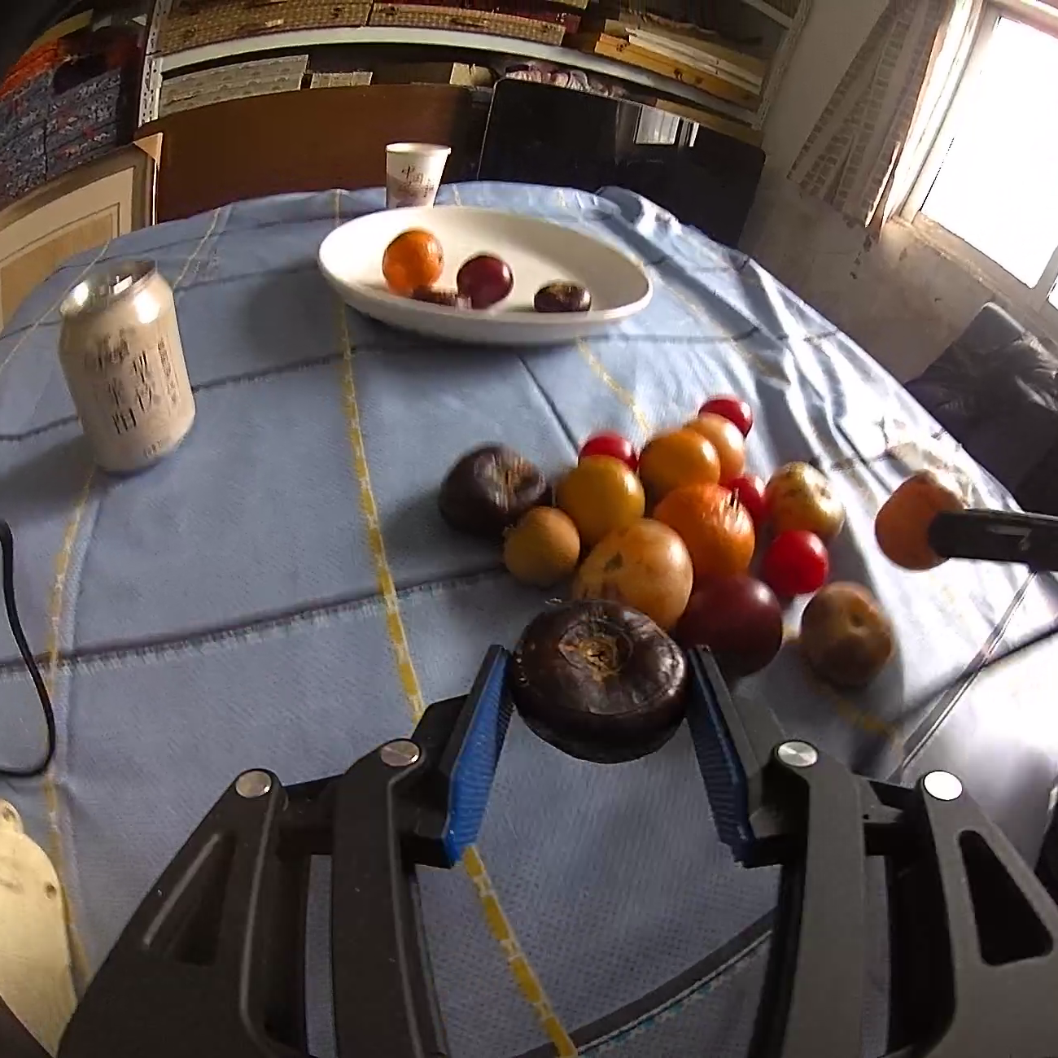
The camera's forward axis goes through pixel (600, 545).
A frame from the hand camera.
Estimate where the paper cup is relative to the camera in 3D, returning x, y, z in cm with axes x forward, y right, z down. (39.1, -18.8, -38.4)
